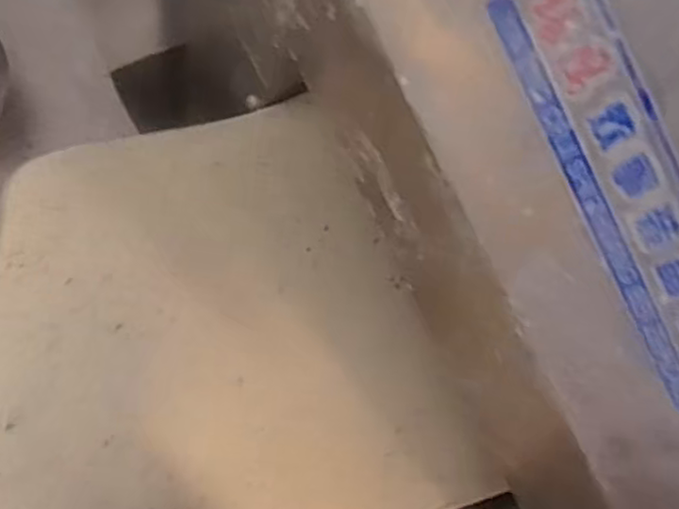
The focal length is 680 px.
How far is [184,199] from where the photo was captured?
49.1cm

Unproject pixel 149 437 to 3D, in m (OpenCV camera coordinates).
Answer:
(-0.111, 0.107, 0.378)

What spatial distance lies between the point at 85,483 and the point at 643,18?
33.4 centimetres

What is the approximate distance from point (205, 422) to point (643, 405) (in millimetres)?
249

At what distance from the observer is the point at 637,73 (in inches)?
10.48

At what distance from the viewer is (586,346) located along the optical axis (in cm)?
30.2

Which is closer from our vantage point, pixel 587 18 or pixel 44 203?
pixel 587 18

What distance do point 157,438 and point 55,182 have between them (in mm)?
191

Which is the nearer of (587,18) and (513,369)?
(587,18)

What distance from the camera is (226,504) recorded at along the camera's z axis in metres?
0.419

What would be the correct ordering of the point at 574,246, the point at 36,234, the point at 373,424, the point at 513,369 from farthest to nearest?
the point at 373,424 → the point at 36,234 → the point at 513,369 → the point at 574,246

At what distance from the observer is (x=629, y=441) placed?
0.991 feet

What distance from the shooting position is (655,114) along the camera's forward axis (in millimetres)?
264

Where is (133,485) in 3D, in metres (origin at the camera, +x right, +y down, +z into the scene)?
(-0.117, 0.131, 0.364)

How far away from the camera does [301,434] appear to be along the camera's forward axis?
45.1 centimetres

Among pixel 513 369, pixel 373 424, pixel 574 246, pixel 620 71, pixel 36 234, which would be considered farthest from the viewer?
pixel 373 424

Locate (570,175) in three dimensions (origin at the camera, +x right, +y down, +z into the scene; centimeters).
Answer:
(9.3, -3.0, 28.9)

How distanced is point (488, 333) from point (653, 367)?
87mm

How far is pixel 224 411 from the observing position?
0.421 metres

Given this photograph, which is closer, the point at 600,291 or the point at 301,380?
the point at 600,291

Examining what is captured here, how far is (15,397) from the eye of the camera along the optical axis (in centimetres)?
35.8

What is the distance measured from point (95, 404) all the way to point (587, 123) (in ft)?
0.926

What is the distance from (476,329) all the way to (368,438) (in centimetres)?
14.6
